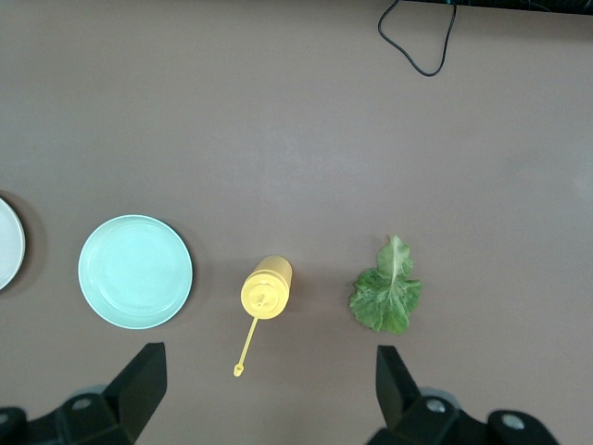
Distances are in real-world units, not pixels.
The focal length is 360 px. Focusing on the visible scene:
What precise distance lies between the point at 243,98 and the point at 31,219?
0.439 meters

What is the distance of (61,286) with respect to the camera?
0.644m

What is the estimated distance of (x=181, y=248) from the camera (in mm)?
624

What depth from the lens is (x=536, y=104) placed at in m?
0.608

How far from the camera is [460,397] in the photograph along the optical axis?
0.634 metres

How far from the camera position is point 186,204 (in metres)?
0.631

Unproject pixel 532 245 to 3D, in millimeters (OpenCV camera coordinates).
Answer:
(406, 37, 619)

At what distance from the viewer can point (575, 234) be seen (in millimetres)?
616

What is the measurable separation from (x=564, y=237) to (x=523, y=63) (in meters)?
0.308

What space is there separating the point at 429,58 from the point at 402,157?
17.3cm

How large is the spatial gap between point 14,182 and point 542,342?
3.221 feet

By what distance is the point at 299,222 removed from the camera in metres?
0.627

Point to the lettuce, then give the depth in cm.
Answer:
(386, 294), 61.4 cm

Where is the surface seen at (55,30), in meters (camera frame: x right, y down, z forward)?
(-0.427, -0.340, 0.623)

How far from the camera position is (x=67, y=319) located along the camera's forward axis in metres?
0.647
